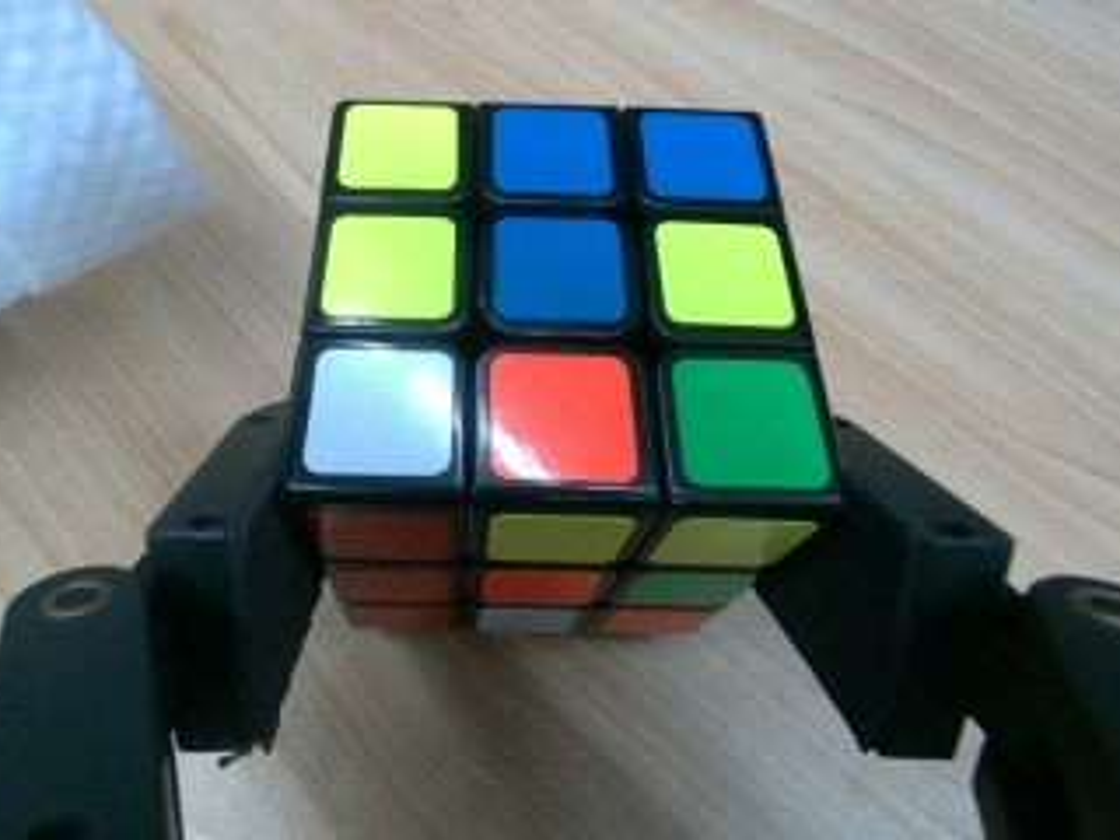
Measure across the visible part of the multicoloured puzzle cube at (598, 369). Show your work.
Real span ≈ 4.8 cm
Endpoints: (298, 363), (816, 375)
Span in pixels = √((816 − 298)² + (375 − 363)²) = 518 px
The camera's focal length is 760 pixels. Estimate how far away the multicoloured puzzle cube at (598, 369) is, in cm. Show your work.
Depth = focal length × real span / span in pixels = 760 × 4.8 / 518 = 7.0 cm
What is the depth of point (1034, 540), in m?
0.140
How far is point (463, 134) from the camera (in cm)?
8.2
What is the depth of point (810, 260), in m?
0.167
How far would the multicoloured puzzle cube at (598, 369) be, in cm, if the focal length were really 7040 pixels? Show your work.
Depth = focal length × real span / span in pixels = 7040 × 4.8 / 518 = 65.2 cm
